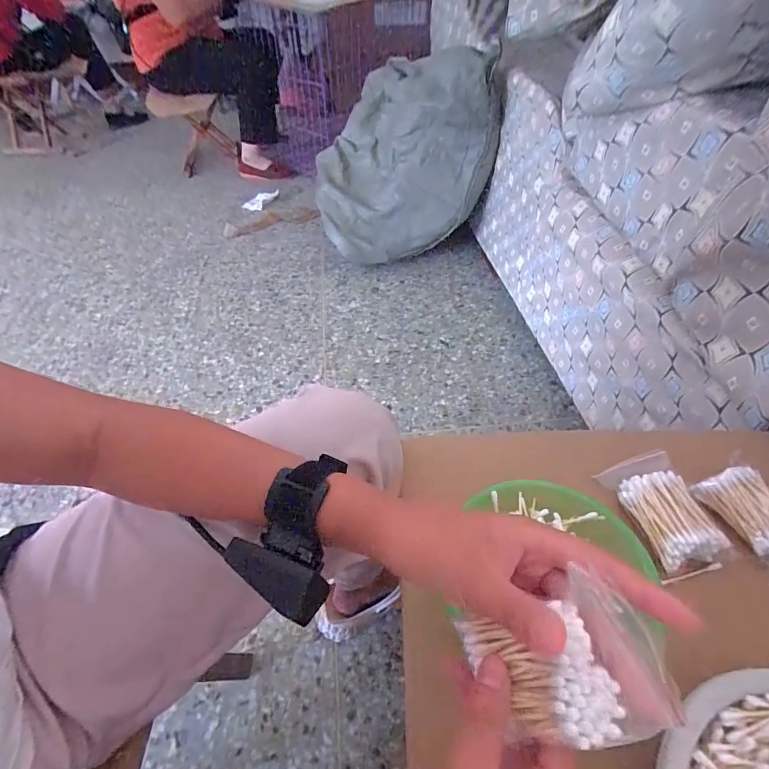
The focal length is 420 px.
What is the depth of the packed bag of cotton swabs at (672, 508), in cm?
38.6
